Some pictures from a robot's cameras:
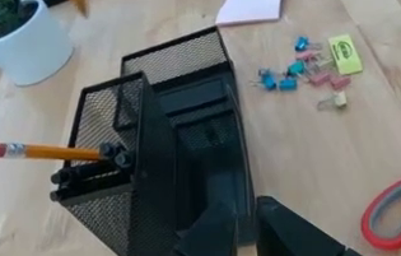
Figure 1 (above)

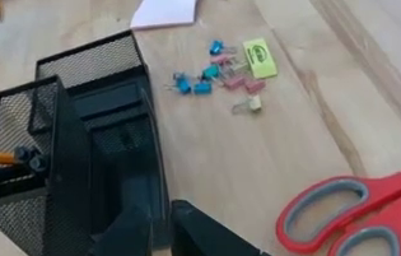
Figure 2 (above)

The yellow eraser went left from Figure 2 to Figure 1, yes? No.
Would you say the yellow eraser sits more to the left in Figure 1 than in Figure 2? No.
